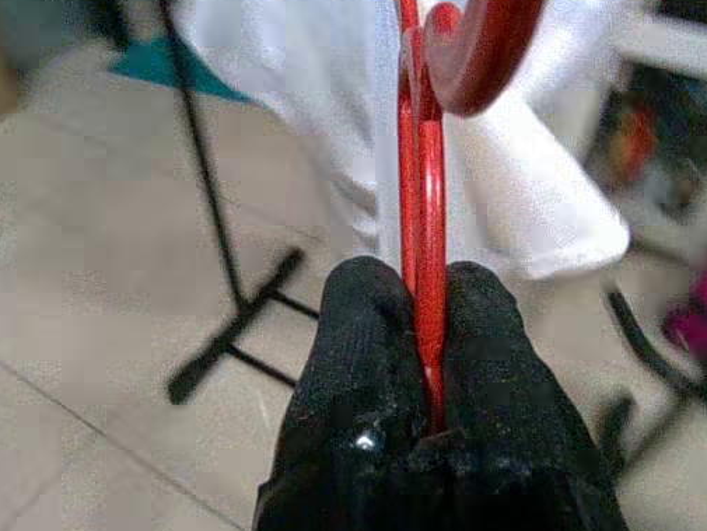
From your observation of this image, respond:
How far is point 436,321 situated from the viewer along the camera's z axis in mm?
77

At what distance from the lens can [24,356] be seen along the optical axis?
107.7 cm

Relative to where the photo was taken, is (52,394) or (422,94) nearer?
(422,94)

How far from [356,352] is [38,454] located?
104.5 cm

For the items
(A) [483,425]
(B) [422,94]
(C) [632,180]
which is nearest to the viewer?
(A) [483,425]

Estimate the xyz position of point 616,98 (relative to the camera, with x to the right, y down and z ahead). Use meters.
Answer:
(0.497, -0.314, 1.040)

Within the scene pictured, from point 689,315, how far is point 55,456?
1094mm

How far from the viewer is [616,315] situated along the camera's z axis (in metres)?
1.049

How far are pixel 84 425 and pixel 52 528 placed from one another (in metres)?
0.158

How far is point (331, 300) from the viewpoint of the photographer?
3.25 inches

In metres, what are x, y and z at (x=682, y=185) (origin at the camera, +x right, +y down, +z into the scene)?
(0.641, -0.155, 1.076)

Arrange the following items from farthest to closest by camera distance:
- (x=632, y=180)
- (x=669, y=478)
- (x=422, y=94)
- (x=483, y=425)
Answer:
(x=632, y=180), (x=669, y=478), (x=422, y=94), (x=483, y=425)

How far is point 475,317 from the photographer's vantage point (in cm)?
7.9

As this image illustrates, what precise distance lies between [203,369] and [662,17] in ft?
3.127

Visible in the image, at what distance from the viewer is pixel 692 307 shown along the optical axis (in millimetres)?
987

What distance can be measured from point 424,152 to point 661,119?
1.114 meters

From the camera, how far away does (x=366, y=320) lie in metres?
0.075

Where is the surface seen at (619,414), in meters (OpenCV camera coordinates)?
(0.426, 0.237, 0.902)

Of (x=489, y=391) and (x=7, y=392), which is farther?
(x=7, y=392)

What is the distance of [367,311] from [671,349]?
42.71 inches

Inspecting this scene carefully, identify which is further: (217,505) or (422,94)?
(217,505)

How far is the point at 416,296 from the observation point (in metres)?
0.080

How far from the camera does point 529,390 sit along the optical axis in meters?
0.067
